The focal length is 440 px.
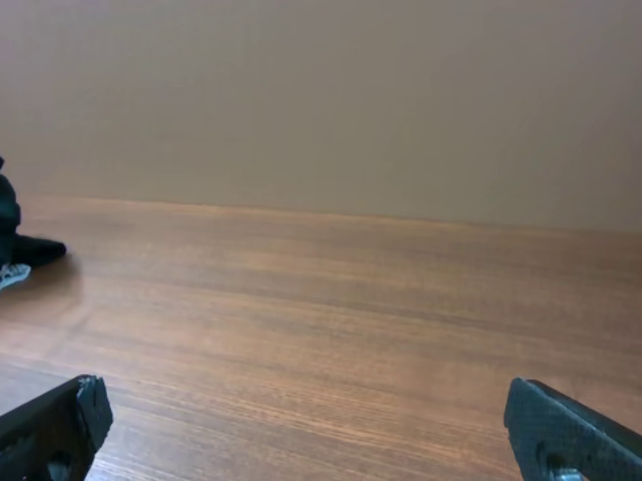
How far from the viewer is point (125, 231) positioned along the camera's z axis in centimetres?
62.4

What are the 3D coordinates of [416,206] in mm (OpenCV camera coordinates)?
(134, -48, 614)

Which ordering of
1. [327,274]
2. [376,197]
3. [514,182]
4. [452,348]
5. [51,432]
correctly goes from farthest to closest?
[376,197] → [514,182] → [327,274] → [452,348] → [51,432]

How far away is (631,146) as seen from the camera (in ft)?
1.682

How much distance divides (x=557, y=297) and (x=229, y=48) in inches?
19.59

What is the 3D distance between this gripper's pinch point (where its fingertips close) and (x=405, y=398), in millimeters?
259

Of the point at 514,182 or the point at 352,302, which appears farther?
the point at 514,182

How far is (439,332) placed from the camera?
1.305 feet

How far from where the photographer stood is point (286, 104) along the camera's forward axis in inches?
23.37

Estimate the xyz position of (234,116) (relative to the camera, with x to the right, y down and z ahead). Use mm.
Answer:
(-124, -178, 621)

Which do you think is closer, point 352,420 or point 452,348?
point 352,420

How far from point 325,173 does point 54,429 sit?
1.861ft

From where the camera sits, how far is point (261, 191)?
0.666 meters

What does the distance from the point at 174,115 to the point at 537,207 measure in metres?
0.527

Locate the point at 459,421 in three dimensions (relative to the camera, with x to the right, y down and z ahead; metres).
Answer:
(0.098, 0.128, 0.310)

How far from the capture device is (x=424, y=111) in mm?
553

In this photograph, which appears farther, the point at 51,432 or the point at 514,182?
the point at 514,182

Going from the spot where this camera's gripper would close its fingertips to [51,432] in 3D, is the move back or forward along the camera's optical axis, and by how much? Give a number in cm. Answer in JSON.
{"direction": "back", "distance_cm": 2.0}

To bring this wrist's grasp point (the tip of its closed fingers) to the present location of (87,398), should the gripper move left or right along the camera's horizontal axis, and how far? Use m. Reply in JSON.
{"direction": "left", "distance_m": 0.045}

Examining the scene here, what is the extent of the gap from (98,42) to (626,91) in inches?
27.20

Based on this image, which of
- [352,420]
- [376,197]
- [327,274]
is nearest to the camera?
[352,420]

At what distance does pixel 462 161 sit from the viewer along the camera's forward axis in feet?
1.868

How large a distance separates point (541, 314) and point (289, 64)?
0.420 m

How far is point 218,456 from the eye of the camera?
29.1 centimetres

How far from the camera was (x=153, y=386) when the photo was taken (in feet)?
1.146

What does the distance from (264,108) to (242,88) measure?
40 mm

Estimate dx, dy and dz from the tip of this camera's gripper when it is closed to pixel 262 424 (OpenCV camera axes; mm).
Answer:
(-39, 99, 219)
